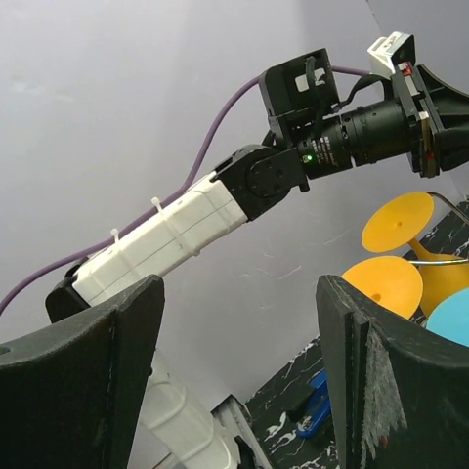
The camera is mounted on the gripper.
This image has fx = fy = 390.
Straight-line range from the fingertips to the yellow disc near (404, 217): 253mm.
